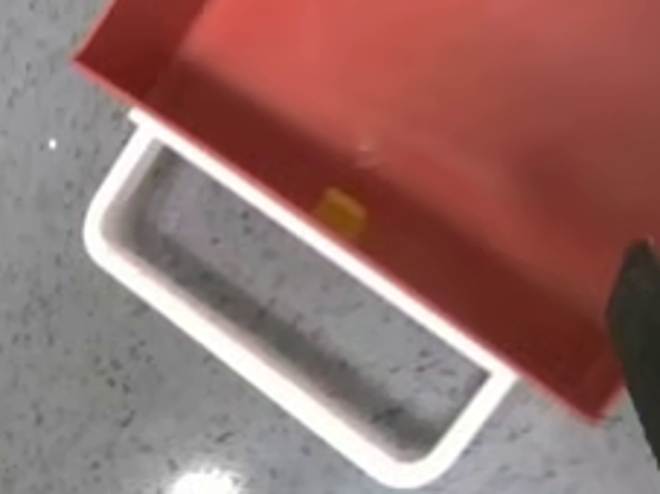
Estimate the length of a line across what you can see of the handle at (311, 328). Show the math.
True size ≈ 14.9 cm
Endpoints: (104, 180), (468, 440)
Apparent size = √((468 − 104)² + (440 − 180)²) = 447 px
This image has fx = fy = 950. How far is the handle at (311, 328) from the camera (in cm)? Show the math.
Depth = focal length × true size / apparent size = 950 × 14.9 / 447 = 31.7 cm
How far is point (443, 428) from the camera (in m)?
0.32
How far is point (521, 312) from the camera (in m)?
0.31
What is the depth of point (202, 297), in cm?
35.3
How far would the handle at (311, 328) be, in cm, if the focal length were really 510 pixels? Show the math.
Depth = focal length × true size / apparent size = 510 × 14.9 / 447 = 17.0 cm
